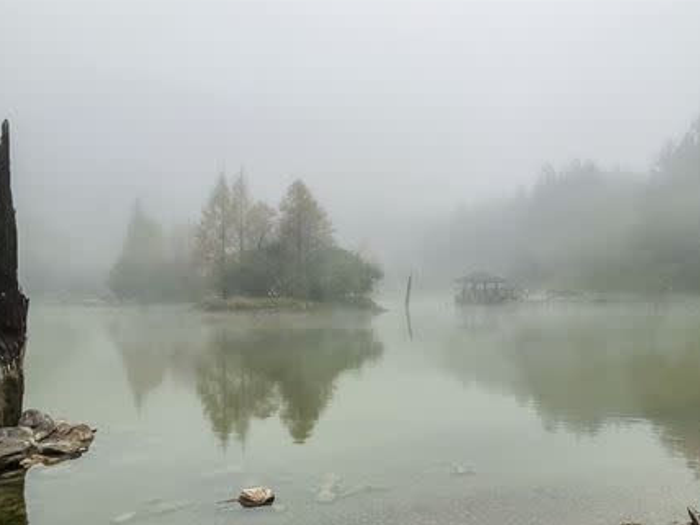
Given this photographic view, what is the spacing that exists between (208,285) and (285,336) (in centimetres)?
4278

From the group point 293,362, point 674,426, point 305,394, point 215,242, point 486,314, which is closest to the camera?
point 674,426

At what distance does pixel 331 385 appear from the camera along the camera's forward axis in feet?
75.9

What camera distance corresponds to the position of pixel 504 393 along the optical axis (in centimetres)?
2012

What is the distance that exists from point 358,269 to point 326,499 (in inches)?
2457

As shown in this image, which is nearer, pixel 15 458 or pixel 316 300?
pixel 15 458

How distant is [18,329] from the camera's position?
17.1m

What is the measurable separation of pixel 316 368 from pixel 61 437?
41.4 feet

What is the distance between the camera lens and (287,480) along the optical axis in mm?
12079

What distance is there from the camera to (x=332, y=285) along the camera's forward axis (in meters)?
72.4

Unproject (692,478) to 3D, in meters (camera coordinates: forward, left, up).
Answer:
(10.43, -6.98, -4.40)

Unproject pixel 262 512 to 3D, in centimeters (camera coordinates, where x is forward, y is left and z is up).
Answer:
(1033, 149, -450)

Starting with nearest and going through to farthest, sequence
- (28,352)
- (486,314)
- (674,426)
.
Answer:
1. (674,426)
2. (28,352)
3. (486,314)

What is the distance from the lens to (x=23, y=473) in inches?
545

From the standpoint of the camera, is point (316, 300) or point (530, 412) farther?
point (316, 300)

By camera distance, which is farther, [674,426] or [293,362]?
[293,362]

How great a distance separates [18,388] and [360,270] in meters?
57.3

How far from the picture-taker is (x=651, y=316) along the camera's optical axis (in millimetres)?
55251

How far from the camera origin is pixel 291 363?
1139 inches

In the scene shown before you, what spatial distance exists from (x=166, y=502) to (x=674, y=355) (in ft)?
85.9

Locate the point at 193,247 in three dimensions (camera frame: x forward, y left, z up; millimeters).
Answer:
(83470, 20839, 1801)

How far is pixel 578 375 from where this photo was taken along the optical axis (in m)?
22.8

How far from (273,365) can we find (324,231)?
46.7 meters
